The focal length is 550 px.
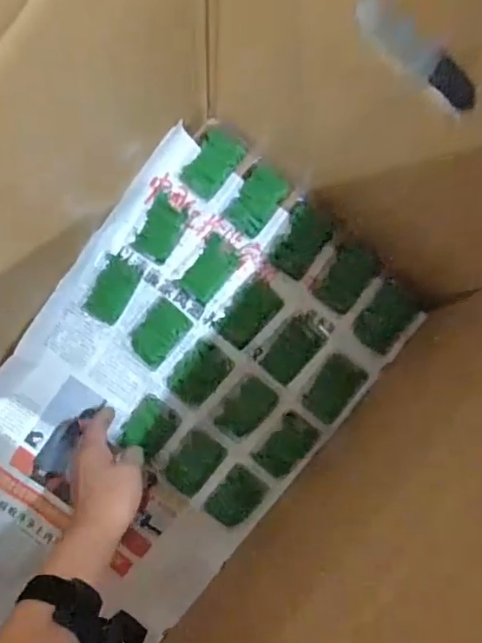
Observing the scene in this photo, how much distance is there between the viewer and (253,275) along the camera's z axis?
577 mm

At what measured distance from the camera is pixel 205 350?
0.56 meters

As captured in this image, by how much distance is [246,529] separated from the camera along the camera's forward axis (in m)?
0.55

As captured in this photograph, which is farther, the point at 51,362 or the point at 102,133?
the point at 51,362

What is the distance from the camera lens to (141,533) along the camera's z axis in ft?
1.77

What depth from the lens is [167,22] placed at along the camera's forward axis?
42.6cm

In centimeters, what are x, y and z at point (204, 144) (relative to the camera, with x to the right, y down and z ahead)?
(-4.0, -16.6, 59.9)

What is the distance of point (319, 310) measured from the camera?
1.881ft

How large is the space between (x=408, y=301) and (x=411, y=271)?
28 mm

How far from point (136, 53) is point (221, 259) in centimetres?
20.8

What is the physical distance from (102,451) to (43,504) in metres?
0.14

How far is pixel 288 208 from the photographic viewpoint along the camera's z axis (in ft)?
1.93

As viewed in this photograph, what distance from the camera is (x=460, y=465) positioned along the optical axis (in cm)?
55.9

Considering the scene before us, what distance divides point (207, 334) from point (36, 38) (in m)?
0.31

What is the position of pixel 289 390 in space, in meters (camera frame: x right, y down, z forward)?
(0.048, 0.074, 0.558)

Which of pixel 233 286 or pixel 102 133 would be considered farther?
pixel 233 286

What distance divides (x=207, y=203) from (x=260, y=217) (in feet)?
0.18

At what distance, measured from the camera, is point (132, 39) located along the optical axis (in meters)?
0.40

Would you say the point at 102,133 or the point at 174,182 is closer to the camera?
the point at 102,133

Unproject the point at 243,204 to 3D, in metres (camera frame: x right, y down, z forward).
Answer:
(-0.001, -0.107, 0.588)

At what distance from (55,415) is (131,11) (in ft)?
1.17
